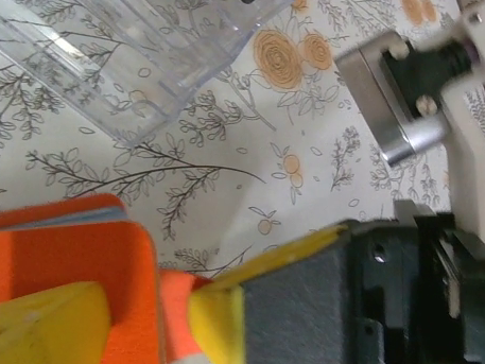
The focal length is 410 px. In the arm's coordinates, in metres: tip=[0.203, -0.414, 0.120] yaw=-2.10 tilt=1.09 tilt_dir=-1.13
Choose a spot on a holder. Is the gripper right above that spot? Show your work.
Holder: at (59, 247)
Going straight down, the gripper lands at: (121, 303)
Error right in the image ≈ -0.042 m
Error up in the image ≈ 0.011 m
Image right, in the arm's axes = (cos(yaw), sin(yaw)) = (cos(-2.10), sin(-2.10)) = (-0.505, -0.863)
Image up, in the arm's axes = (-sin(yaw), cos(yaw)) = (0.863, -0.505)
Move = error right × image right + error up × image up = -0.042 × (-0.505, -0.863) + 0.011 × (0.863, -0.505) = (0.031, 0.031) m
New position = tip + move = (0.203, -0.414) + (0.031, 0.031) = (0.234, -0.383) m
Distance to move = √(0.031² + 0.031²) = 0.044 m
Lined up (within 0.02 m)? 0.044 ≥ 0.02, so no
